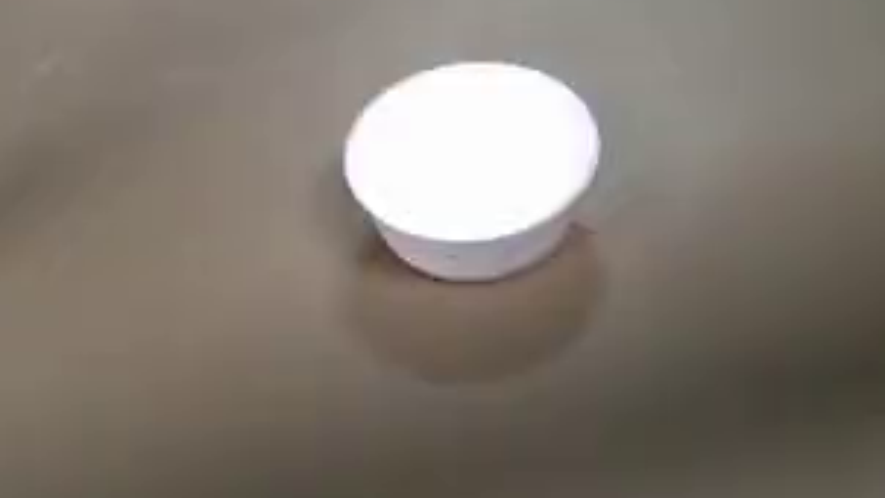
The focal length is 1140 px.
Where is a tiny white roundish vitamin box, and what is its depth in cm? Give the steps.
Pixel: (470, 159)
Edges: (347, 171), (596, 171)
Span in pixels = 596 - 347 = 249 px
True span ~ 11.8 cm
Depth = focal length * true span / span in pixels = 1140 * 11.8 / 249 = 54.0 cm
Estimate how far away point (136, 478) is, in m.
0.525
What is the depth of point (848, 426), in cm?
47.6
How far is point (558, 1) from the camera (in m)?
0.669
